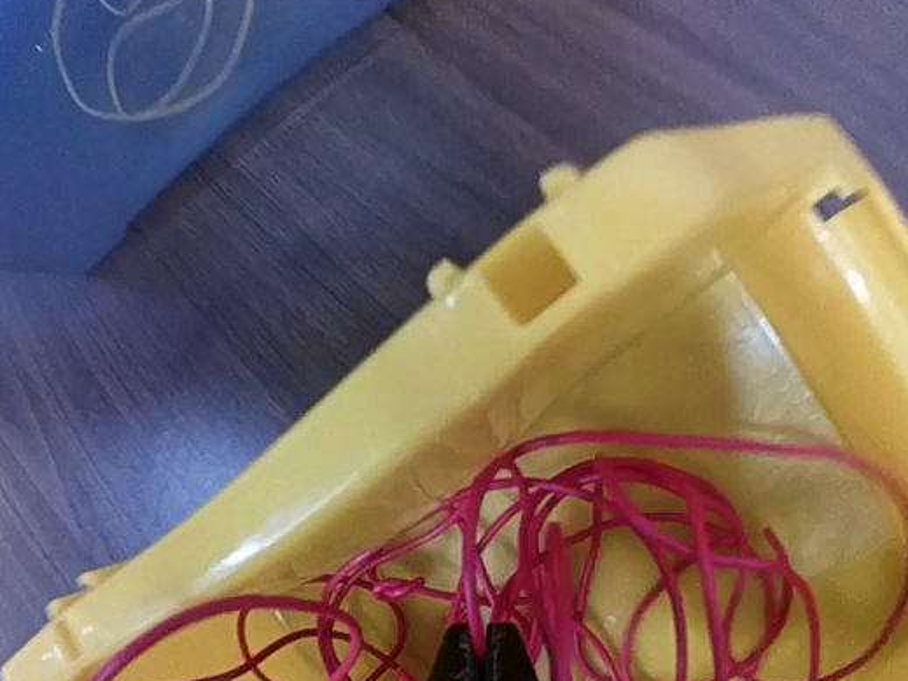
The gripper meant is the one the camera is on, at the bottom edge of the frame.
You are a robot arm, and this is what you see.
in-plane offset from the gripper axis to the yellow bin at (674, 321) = 39 millimetres to the right; 43 millimetres up
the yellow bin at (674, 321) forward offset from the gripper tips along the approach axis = 45 millimetres
